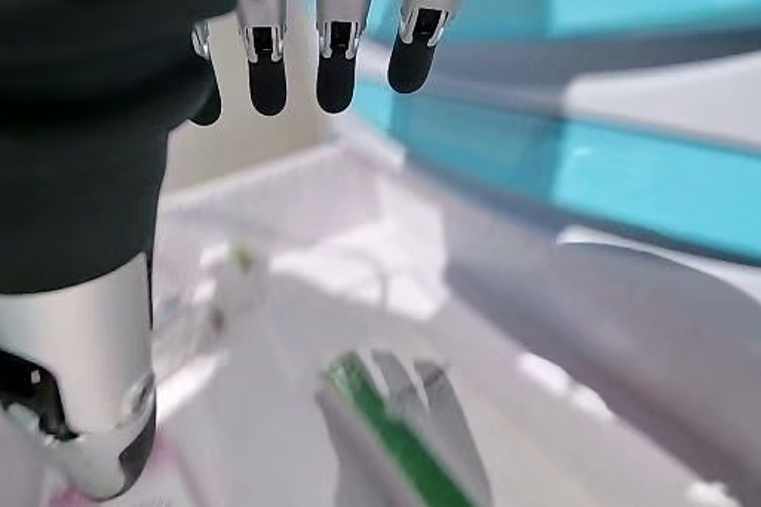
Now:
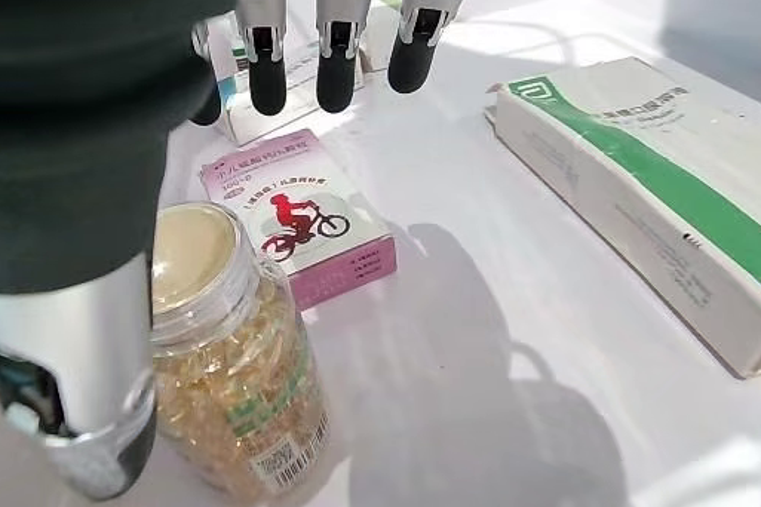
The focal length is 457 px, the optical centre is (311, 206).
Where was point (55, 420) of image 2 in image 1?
on the gripper
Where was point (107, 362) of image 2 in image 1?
on the gripper
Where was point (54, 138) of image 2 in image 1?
on the gripper
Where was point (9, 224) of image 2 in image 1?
on the gripper
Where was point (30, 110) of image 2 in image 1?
on the gripper
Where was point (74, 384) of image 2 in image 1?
on the gripper
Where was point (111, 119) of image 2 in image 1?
on the gripper
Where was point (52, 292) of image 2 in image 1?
on the gripper
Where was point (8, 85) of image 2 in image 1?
on the gripper
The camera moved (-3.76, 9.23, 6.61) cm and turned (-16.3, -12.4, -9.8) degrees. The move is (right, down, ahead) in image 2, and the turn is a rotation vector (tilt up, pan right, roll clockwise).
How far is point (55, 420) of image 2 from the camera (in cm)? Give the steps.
Match in image 1: it moves with the camera, so can't triangulate
Estimated depth ≈ 7.0 cm
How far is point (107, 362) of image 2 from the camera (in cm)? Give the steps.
Match in image 1: it moves with the camera, so can't triangulate
Estimated depth ≈ 6.9 cm
